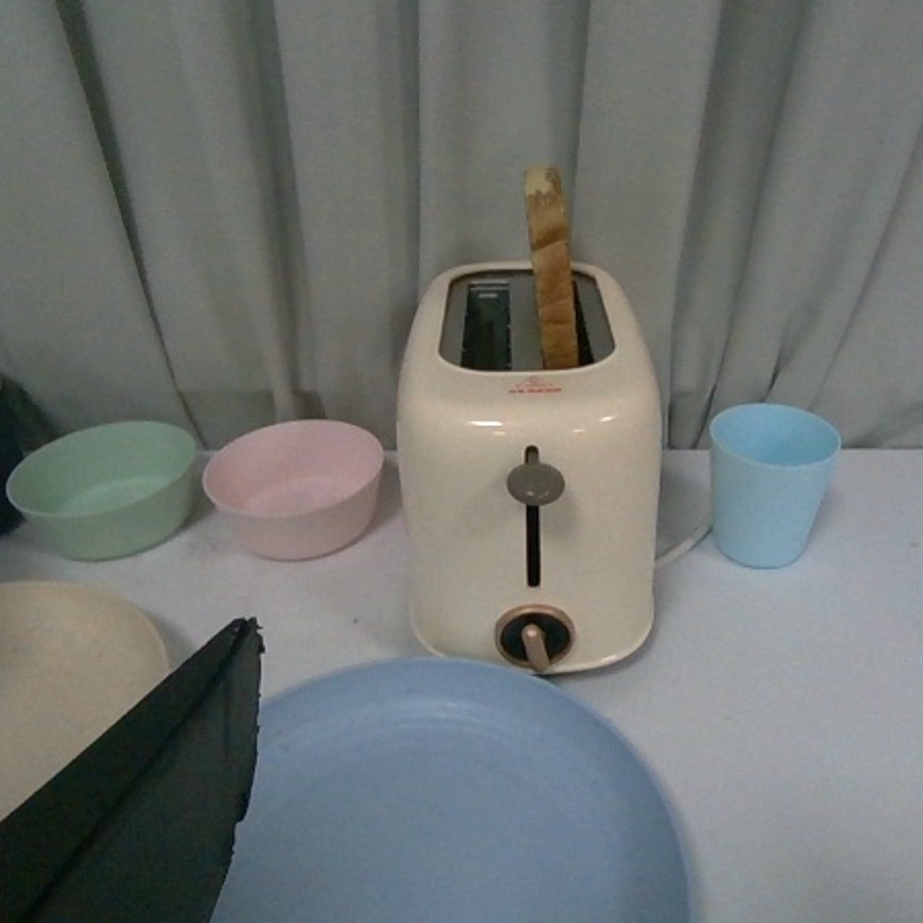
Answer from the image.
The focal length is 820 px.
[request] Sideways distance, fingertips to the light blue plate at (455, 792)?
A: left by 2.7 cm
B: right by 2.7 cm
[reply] A
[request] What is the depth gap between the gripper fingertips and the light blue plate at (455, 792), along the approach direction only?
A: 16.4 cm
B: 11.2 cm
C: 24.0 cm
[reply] A
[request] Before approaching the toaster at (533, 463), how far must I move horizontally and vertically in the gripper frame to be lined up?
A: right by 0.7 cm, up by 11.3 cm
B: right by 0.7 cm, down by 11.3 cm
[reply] B
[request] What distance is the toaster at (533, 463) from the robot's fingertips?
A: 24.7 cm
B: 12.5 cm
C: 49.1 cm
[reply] A
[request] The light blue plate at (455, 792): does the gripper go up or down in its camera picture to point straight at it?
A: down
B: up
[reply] A
